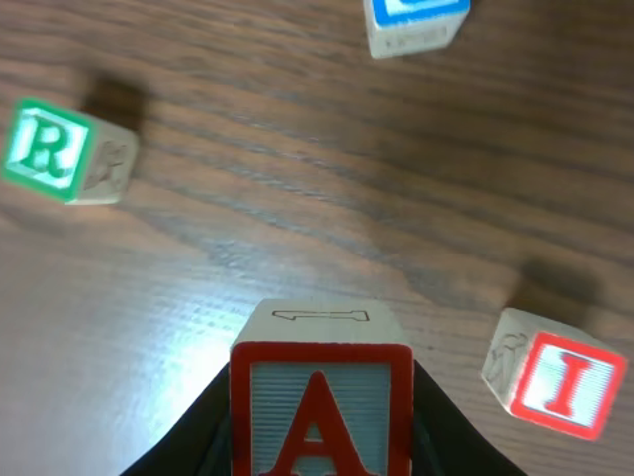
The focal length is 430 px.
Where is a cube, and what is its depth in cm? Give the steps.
Location: (70, 156)
Endpoints: (55, 198), (81, 113)
Apparent size = √((81 - 55)² + (198 - 113)²) = 89 px
True size ≈ 3.1 cm
Distance = focal length × true size / apparent size = 430 × 3.1 / 89 = 15.0 cm
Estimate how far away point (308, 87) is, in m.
0.167
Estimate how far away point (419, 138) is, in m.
0.165
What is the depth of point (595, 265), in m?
0.162
